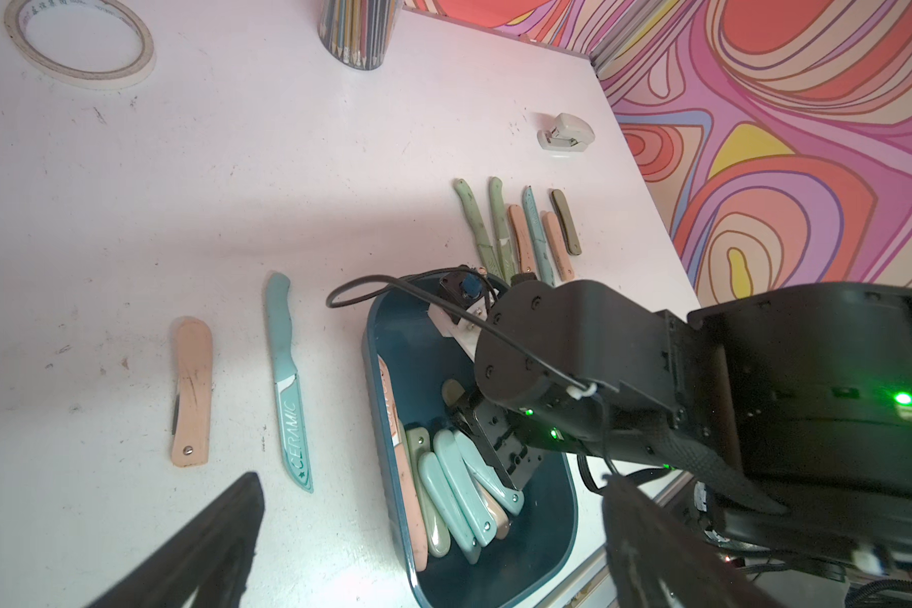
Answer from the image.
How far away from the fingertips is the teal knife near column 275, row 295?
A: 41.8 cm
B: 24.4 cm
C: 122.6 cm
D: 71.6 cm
B

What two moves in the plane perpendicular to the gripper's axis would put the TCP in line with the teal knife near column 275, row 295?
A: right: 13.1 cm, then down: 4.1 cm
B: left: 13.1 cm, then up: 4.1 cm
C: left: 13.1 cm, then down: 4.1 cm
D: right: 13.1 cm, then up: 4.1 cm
C

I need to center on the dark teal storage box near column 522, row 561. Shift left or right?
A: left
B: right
B

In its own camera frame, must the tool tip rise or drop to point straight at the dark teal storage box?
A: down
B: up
A

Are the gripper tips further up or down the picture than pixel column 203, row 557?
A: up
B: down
A

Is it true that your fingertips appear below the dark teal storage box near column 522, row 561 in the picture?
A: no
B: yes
A

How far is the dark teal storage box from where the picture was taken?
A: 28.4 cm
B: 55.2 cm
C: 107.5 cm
A

